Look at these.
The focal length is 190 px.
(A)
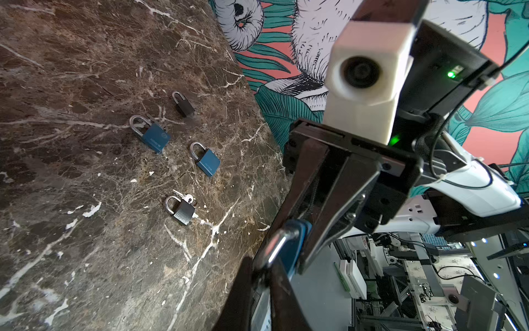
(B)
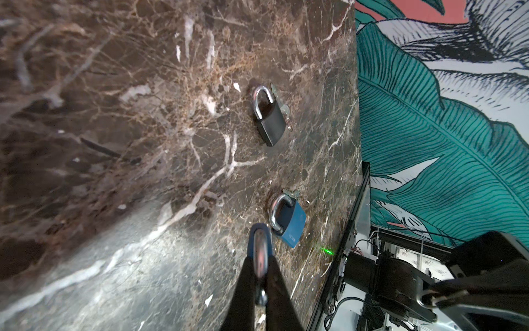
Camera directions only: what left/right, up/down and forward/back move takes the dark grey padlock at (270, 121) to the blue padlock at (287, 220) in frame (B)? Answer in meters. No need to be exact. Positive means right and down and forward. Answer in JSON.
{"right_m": 0.02, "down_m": 0.10, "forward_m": 0.04}

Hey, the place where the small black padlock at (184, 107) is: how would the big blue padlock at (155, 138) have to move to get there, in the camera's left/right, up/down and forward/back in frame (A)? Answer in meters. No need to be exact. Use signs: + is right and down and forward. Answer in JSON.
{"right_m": 0.02, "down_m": -0.07, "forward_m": 0.08}

